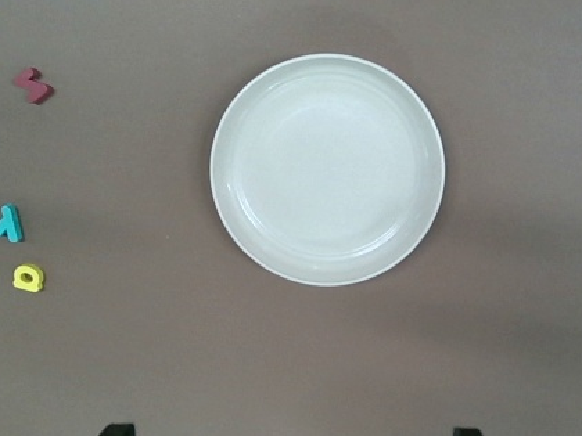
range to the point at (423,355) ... 51.7 cm
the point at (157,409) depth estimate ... 56.5 cm
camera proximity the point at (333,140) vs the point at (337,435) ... The point at (333,140)
